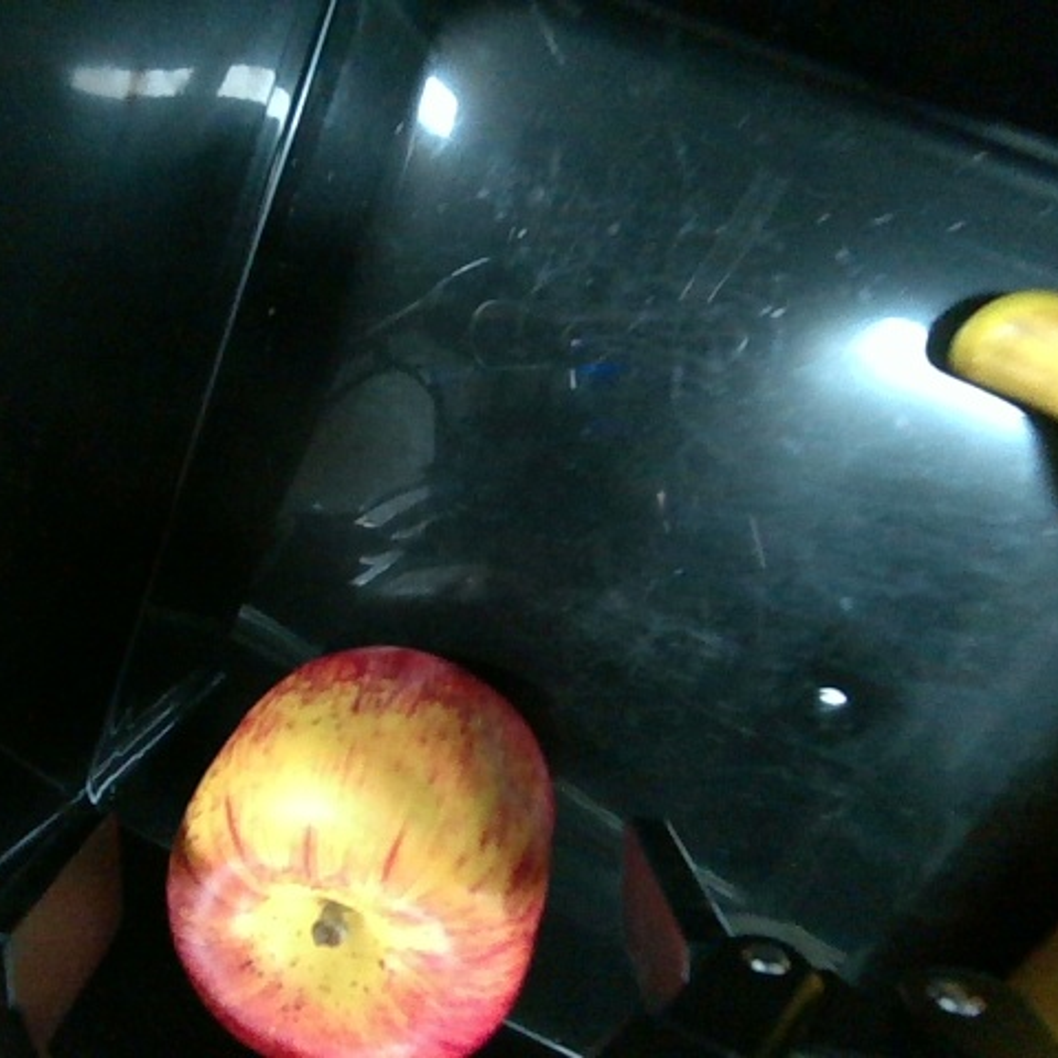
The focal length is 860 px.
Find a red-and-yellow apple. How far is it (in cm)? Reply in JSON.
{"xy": [362, 884], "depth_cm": 13.3}
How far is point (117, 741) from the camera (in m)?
0.219
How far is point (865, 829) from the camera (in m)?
0.182
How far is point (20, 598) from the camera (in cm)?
16.1
